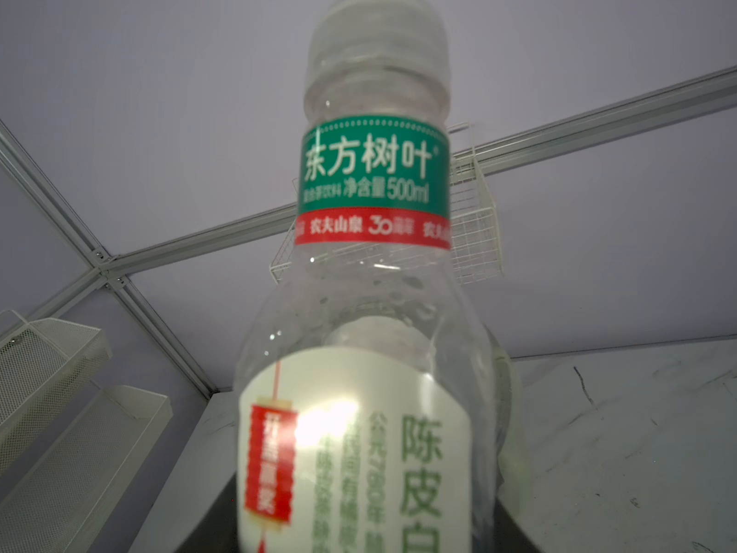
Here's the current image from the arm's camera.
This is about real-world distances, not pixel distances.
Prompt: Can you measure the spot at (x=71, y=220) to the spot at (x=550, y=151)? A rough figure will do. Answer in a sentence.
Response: In the real scene, the spot at (x=71, y=220) and the spot at (x=550, y=151) are separated by 84 cm, point to point.

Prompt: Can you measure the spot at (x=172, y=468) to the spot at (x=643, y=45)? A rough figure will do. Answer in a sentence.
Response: In the real scene, the spot at (x=172, y=468) and the spot at (x=643, y=45) are separated by 107 cm, point to point.

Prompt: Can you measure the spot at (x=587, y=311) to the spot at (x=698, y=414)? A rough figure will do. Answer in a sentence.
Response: In the real scene, the spot at (x=587, y=311) and the spot at (x=698, y=414) are separated by 18 cm, point to point.

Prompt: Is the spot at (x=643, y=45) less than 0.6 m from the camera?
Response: yes

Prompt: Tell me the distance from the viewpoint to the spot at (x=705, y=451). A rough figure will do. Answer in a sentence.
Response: The spot at (x=705, y=451) lies at roughly 44 cm from the camera.

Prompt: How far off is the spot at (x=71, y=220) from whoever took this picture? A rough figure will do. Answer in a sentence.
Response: Seen from the camera, the spot at (x=71, y=220) lies at a depth of 57 cm.

